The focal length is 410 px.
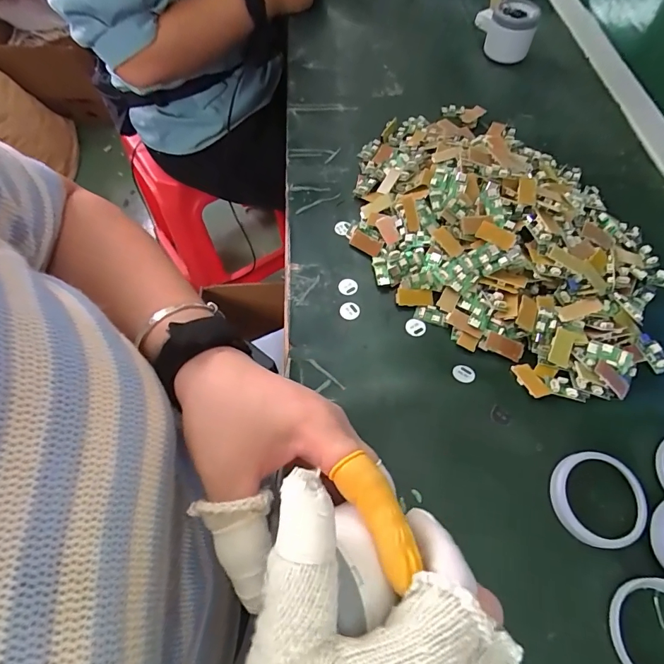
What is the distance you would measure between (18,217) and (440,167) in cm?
32.7

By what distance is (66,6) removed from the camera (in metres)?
0.465

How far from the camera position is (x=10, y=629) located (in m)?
0.143

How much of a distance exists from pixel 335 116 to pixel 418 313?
279mm

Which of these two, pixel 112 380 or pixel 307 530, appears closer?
pixel 307 530

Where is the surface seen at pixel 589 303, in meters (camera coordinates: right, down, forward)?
(0.207, -0.023, 0.320)

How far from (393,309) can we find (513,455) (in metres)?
0.145

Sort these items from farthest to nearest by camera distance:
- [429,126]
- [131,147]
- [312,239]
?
[131,147] → [429,126] → [312,239]

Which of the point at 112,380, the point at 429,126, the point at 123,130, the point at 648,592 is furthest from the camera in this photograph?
the point at 123,130

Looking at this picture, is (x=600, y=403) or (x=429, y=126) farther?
(x=429, y=126)

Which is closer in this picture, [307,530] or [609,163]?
[307,530]

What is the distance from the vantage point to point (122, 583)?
0.169 metres

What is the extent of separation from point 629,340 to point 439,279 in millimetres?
164

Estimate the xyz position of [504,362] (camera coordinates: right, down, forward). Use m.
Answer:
(0.139, 0.024, 0.325)

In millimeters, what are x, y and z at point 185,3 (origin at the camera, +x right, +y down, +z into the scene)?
(-187, -424, 515)

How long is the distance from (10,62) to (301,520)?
6.749 feet

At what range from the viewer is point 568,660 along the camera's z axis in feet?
0.799

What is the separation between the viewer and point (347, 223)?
1.287ft

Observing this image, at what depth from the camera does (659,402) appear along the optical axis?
307 millimetres

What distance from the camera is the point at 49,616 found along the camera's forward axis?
0.150 m

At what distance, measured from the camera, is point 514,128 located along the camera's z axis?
465 millimetres

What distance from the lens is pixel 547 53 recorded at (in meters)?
0.557

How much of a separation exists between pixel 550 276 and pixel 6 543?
1.200 feet
